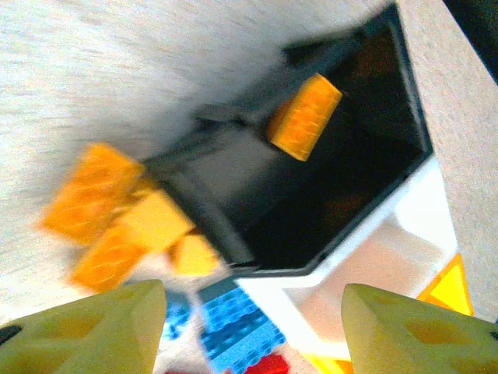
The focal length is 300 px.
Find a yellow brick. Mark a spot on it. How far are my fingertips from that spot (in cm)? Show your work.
Where the fingertips would meet: pixel (253, 298), depth: about 9.3 cm
Yellow brick: pixel (158, 222), depth: about 20.1 cm
Forward = object depth - fingertip depth = 20.1 - 9.3 = 10.8 cm
Right of the fingertips: about -6.1 cm
Down from the fingertips: about -1.0 cm
Total distance = sqrt(forward^2 + right^2 + down^2) = sqrt(10.8^2 + (-6.1)^2 + (-1.0)^2) = 12.4 cm
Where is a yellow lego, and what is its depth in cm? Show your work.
Position in the image: (298, 124)
Edges: (283, 149), (325, 79)
Size in pixels = sqrt((325 - 283)^2 + (149 - 79)^2) = 82 px
Actual size: about 6.3 cm
Distance from the camera = focal length * actual size / size in pixels = 300 * 6.3 / 82 = 23.0 cm
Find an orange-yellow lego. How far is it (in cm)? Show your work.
Position in the image: (106, 266)
Edges: (92, 248), (127, 277)
Size in pixels = sqrt((127 - 92)^2 + (277 - 248)^2) = 45 px
Actual size: about 3.2 cm
Distance from the camera = focal length * actual size / size in pixels = 300 * 3.2 / 45 = 21.3 cm
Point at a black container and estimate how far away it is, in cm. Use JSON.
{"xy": [275, 212], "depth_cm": 26.7}
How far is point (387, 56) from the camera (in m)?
0.202
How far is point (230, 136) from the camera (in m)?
0.160
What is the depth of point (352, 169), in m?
0.260
